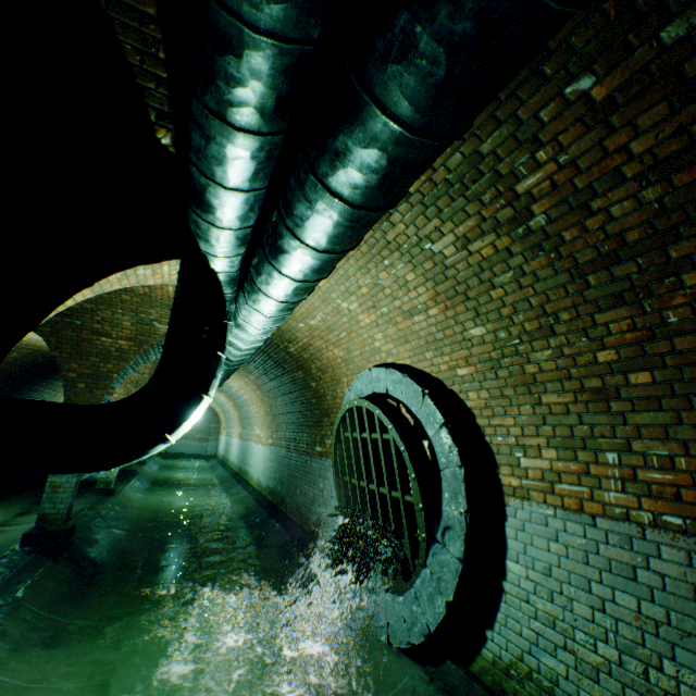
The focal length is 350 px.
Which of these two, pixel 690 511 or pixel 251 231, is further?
pixel 251 231

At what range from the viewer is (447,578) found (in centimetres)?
345

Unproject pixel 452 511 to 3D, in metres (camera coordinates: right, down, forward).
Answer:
(1.07, 1.67, 3.54)

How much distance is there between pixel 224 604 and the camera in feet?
18.7

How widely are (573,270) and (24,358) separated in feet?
53.7

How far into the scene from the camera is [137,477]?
14.9 m

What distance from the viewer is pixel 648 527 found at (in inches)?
90.8

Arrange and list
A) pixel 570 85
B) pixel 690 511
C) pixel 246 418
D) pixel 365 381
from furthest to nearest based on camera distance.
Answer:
pixel 246 418, pixel 365 381, pixel 690 511, pixel 570 85

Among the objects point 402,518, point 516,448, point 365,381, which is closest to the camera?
point 516,448

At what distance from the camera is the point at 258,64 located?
1.47 m

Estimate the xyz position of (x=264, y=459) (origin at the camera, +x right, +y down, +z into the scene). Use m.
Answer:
(-3.06, 4.10, 12.80)

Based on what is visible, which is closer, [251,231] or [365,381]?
[251,231]

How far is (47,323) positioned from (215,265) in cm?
508

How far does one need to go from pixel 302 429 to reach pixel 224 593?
3896mm

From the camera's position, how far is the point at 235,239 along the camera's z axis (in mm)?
2883

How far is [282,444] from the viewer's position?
430 inches

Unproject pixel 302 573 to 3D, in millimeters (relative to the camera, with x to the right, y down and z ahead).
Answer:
(-828, 4141, 6387)

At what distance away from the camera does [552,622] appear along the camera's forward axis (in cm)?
276

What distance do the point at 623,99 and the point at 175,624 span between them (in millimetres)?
7270

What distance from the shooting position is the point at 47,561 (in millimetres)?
5527

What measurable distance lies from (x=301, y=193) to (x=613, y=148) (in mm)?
1806

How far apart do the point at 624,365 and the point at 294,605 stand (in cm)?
567

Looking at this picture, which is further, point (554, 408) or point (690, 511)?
point (554, 408)
